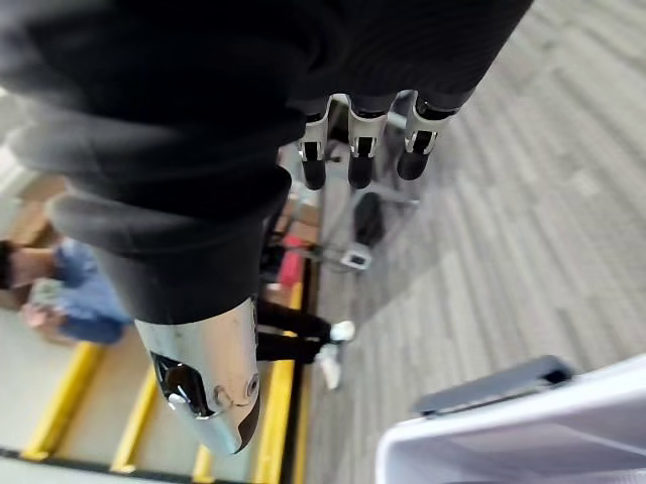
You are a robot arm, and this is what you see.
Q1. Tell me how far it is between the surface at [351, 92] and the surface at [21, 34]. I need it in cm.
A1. They're about 5.7 cm apart.

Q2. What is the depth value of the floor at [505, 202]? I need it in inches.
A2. Around 37.2 in.

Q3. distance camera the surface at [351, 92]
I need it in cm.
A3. Roughly 7.2 cm.

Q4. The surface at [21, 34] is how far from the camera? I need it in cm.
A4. 3.5 cm from the camera.

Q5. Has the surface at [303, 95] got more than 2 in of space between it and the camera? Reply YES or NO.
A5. YES

